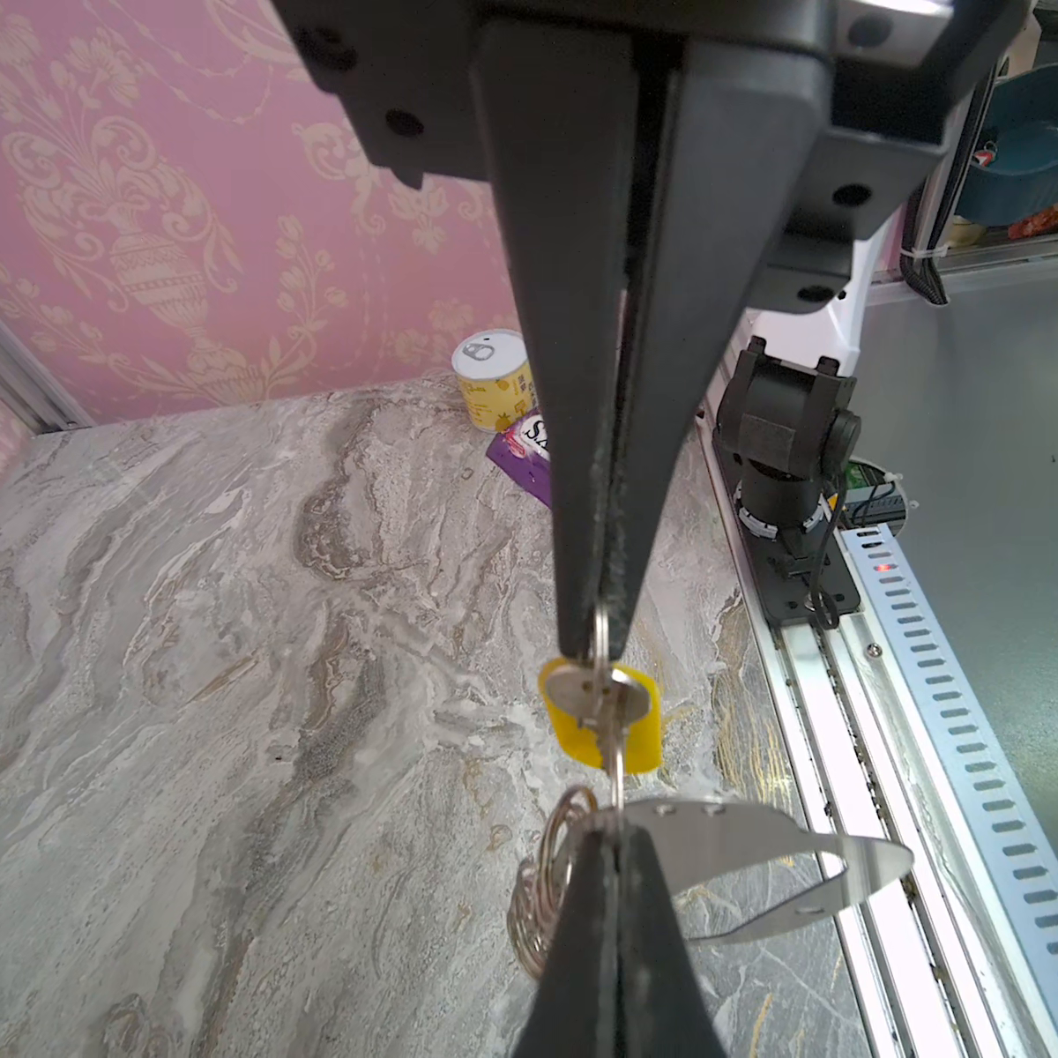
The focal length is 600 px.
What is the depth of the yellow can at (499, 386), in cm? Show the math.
Physical size ≈ 8.8 cm
Opposite edges: (479, 332), (512, 421)
Apparent size = sqrt((512 - 479)^2 + (421 - 332)^2) = 95 px
Depth = focal length * physical size / apparent size = 600 * 8.8 / 95 = 55.6 cm
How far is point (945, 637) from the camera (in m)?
0.420
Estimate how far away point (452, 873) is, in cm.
35.7
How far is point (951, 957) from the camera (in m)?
0.312
